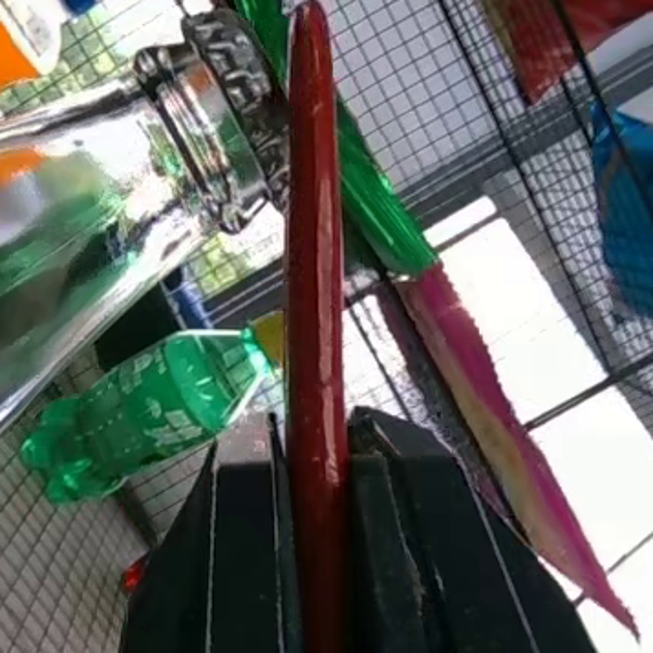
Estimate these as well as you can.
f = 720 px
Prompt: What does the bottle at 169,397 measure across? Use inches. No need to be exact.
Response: 2 inches

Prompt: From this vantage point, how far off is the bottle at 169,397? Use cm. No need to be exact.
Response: 38 centimetres

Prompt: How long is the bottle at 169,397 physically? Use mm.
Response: 142 millimetres

